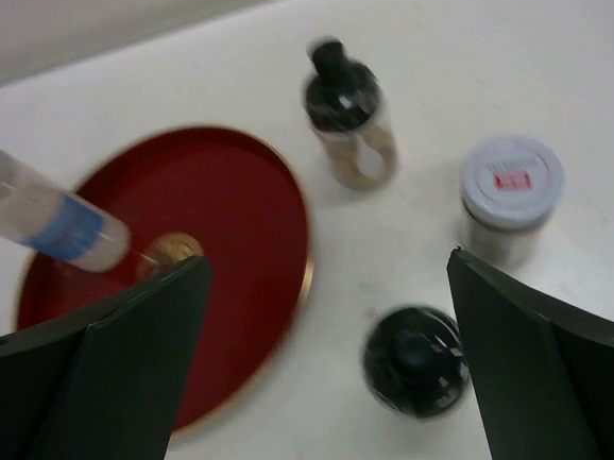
Of the white-capped bottle at (44, 216) and the grey lid at (513, 175), which lies nearer to the camera?
Answer: The grey lid.
How much is the width of the grey lid at (513, 175)? No need to be exact. Don't use digits.
Answer: Six centimetres.
